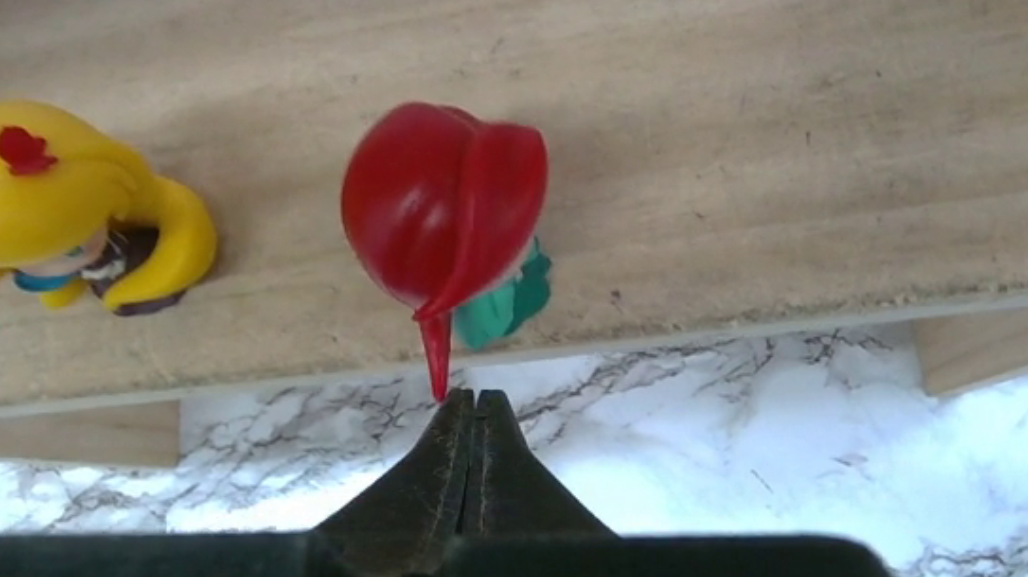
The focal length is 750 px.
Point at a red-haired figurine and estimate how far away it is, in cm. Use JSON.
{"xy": [442, 197], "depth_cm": 11.4}
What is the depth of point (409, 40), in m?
0.176
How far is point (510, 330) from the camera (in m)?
0.154
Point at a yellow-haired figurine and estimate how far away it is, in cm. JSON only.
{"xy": [21, 193], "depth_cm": 12.1}
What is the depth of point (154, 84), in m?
0.185
